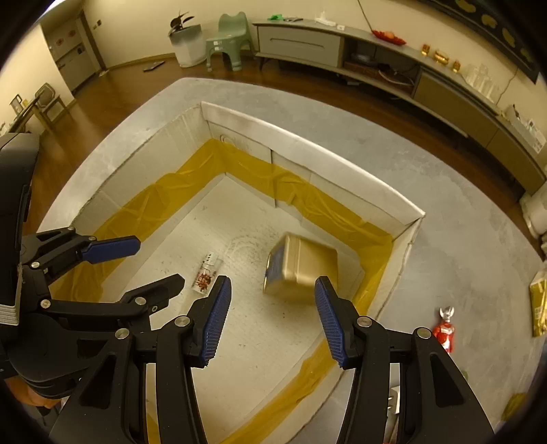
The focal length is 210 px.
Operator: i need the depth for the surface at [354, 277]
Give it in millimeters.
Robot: It's 214 millimeters away.
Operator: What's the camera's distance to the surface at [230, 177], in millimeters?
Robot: That's 273 millimeters.
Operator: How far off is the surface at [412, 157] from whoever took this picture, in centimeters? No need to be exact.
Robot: It's roughly 29 centimeters from the lens.
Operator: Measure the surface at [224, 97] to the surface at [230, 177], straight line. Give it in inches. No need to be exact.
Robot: Just about 10 inches.
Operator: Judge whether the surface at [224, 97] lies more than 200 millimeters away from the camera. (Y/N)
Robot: Y.
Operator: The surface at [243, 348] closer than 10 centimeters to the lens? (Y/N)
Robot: N.
